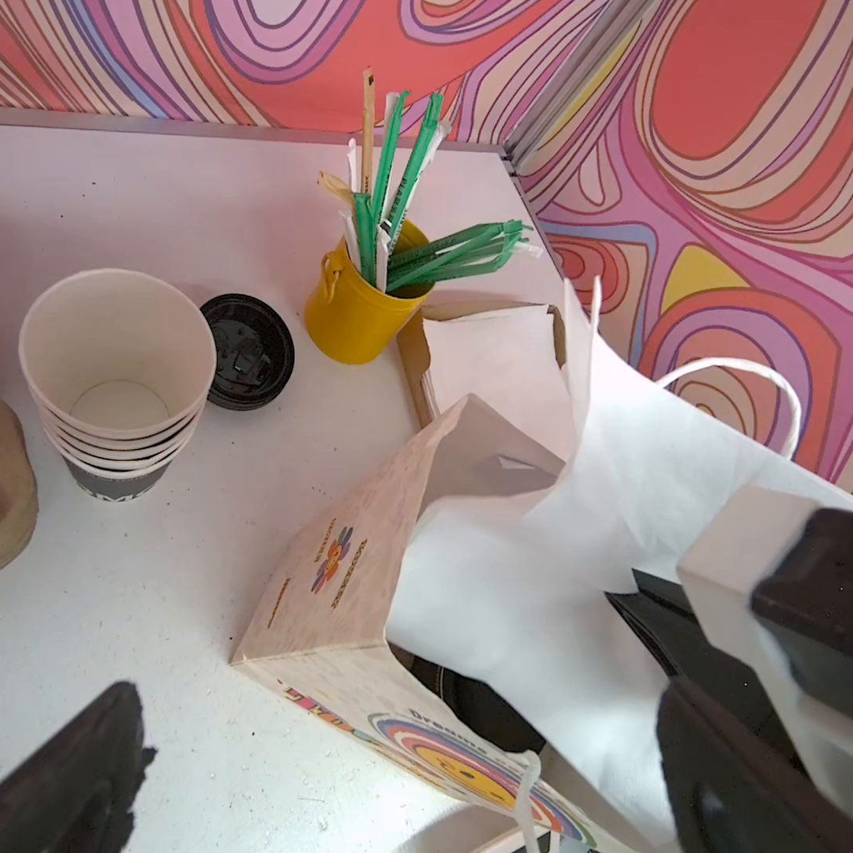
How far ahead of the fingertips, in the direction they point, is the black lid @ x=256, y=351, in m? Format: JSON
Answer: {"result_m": 0.385}
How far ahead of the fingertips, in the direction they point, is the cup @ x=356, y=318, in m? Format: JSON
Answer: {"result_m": 0.409}
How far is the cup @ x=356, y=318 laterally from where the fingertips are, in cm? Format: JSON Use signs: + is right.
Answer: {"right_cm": -3.8}
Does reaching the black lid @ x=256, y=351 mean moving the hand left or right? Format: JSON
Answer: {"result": "left"}
